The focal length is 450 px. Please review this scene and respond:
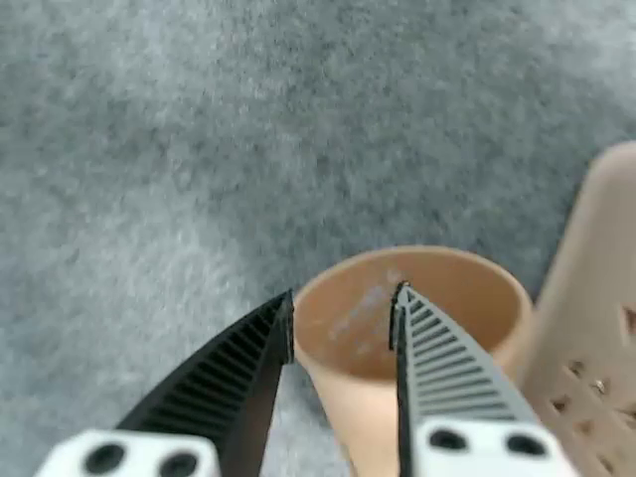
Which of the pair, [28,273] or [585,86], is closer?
[585,86]

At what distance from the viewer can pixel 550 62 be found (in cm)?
16.8

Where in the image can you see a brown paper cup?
(462, 303)

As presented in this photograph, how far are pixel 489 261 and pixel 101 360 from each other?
0.169 metres

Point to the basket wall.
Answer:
(596,308)

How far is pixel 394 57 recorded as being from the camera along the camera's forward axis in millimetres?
171

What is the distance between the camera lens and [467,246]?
0.182 meters

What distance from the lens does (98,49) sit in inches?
6.95

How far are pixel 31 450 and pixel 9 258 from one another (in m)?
0.093

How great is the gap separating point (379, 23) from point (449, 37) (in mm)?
27

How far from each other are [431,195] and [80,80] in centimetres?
14.7

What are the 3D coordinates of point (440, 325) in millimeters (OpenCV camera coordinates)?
(30, 22, 110)

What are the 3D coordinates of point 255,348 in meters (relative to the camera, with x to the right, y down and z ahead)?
(-0.015, 0.027, 0.109)

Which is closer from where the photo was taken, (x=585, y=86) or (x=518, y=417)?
(x=518, y=417)

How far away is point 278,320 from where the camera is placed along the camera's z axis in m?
0.122

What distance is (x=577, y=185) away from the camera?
0.577 ft

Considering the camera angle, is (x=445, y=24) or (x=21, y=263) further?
(x=21, y=263)

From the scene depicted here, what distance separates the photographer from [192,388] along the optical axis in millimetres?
92

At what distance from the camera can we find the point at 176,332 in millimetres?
196
